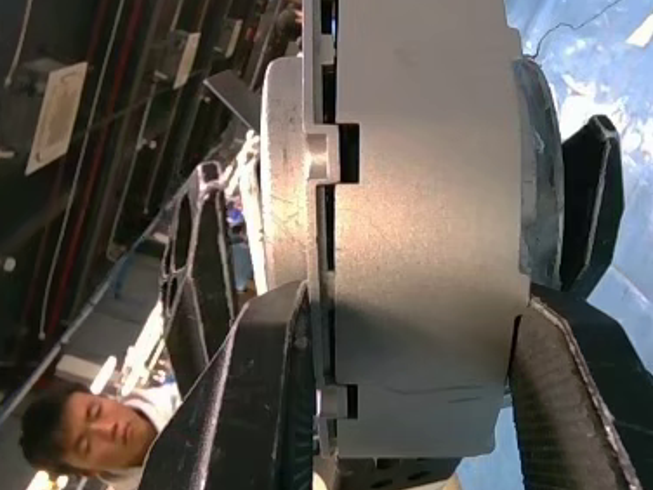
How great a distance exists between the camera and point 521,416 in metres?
0.09

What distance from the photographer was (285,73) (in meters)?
0.11

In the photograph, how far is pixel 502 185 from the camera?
0.292 feet

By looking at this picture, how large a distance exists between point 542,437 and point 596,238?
0.05 meters

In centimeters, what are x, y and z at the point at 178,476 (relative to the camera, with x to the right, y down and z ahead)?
(-1.4, 2.2, 6.6)

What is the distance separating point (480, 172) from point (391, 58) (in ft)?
0.07

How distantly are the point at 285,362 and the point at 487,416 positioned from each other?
0.121 ft

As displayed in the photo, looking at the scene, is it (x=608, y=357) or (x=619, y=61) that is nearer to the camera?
(x=608, y=357)

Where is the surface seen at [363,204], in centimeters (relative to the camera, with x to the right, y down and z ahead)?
(0.5, -0.5, 8.9)

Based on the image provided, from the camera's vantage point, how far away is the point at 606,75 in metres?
0.37

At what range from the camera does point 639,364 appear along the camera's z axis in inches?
2.83

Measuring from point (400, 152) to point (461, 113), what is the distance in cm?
1.0

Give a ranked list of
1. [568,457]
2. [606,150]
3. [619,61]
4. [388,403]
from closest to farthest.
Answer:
1. [568,457]
2. [388,403]
3. [606,150]
4. [619,61]

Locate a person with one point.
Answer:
[85,428]

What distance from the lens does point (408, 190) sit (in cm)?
8.9

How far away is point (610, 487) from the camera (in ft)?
0.21

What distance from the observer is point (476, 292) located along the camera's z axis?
89mm

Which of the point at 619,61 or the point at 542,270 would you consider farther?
the point at 619,61
